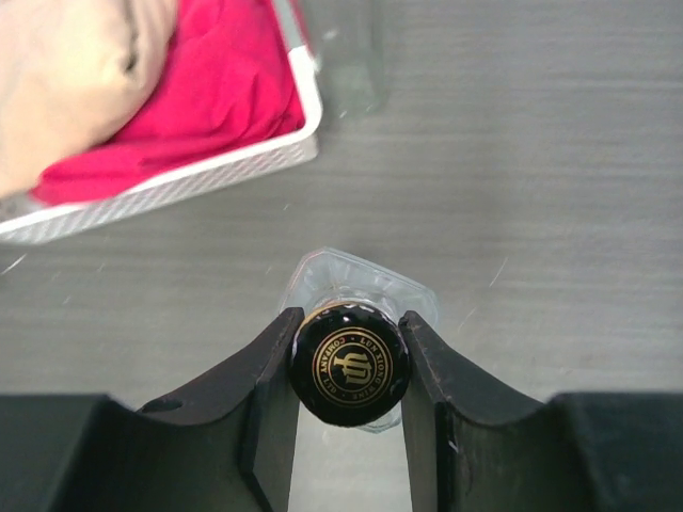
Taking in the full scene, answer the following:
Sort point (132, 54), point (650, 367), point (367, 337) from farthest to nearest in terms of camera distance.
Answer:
point (650, 367)
point (132, 54)
point (367, 337)

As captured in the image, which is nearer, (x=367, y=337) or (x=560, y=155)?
(x=367, y=337)

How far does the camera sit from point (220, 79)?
0.347 metres

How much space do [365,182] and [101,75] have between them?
210 mm

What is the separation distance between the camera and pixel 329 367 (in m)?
0.108

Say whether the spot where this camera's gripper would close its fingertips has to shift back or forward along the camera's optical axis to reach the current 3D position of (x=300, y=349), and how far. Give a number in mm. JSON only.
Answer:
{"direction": "back", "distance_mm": 39}

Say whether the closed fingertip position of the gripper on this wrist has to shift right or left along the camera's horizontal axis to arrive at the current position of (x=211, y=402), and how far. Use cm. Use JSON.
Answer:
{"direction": "left", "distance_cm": 2.3}

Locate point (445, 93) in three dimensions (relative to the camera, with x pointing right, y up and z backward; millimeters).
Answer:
(92, 144, -405)

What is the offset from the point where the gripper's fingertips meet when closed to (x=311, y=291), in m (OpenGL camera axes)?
(-0.028, -0.011, -0.246)

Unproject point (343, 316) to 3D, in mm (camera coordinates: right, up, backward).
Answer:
(1, -14, -108)

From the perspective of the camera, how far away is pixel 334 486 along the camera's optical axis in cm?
38.7

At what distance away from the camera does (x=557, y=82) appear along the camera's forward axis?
0.397 meters

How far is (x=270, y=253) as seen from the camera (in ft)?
1.336

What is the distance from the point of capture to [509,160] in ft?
1.298

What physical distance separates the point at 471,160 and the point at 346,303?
32.3cm

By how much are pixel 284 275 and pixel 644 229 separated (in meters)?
0.311

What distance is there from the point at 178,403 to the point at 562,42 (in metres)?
0.447

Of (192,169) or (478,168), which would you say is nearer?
(192,169)

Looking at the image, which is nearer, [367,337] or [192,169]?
[367,337]

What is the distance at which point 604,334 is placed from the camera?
378 millimetres

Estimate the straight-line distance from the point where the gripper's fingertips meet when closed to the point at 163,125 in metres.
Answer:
0.256

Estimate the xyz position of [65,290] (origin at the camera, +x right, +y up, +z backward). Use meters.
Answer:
(-0.247, -0.031, -0.421)

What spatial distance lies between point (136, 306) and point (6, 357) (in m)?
0.128

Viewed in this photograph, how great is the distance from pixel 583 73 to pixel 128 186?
0.384m

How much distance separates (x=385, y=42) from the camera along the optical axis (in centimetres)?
41.3

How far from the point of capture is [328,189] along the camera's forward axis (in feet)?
1.335

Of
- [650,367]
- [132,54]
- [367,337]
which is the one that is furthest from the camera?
[650,367]
